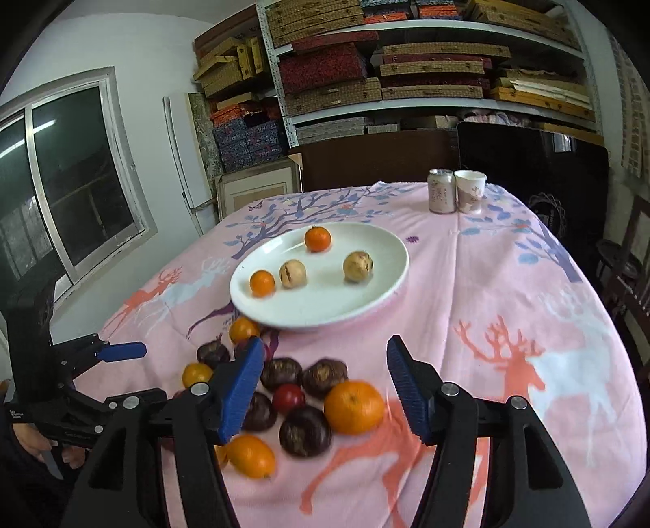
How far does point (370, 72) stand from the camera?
3.166 ft

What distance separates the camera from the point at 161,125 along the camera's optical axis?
42.84 inches

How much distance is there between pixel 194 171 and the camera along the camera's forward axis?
4.588 feet

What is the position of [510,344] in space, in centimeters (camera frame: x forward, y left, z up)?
(20.0, -18.9, -6.9)

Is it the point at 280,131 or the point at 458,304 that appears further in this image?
the point at 280,131

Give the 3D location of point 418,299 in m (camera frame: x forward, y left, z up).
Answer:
(0.296, -0.113, -0.027)

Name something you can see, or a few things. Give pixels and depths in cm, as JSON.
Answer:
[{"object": "large orange", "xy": [354, 406], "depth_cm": 16.3}, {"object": "small red tomato", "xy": [289, 399], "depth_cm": 19.3}]

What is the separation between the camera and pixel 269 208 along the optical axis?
0.738m

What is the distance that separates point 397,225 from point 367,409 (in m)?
0.393

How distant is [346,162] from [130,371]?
130.4cm

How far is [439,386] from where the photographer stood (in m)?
0.075

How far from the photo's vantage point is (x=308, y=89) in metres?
1.046

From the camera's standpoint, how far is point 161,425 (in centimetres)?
5.8

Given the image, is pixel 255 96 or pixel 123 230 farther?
pixel 255 96

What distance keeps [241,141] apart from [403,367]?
1768 mm

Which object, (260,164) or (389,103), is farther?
(260,164)

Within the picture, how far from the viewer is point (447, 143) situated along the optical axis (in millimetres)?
1011

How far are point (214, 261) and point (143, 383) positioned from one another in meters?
0.308
